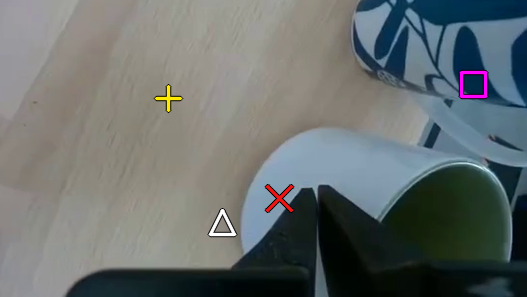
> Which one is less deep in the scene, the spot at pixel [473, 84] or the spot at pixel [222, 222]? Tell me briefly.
The nearer one is the spot at pixel [473, 84].
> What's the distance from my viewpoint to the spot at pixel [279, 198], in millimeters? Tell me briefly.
Roughly 153 millimeters from the viewpoint.
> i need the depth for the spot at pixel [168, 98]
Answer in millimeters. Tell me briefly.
152 millimeters from the camera.
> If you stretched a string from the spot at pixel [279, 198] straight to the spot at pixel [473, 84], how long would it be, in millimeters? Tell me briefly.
99 millimeters or so.
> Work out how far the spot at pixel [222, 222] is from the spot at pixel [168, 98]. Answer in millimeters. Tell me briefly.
I get 71 millimeters.
